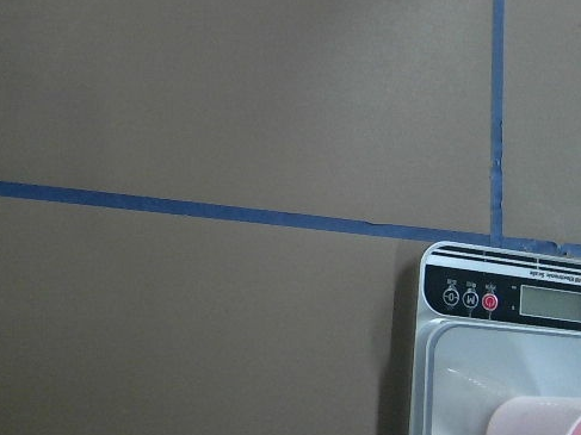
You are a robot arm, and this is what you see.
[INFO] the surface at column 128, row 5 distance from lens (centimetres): 39
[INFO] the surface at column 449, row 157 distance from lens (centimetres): 43
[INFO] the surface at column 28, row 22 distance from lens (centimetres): 38
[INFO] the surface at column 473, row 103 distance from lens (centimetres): 44
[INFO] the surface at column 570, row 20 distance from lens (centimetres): 47
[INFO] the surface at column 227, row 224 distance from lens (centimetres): 39
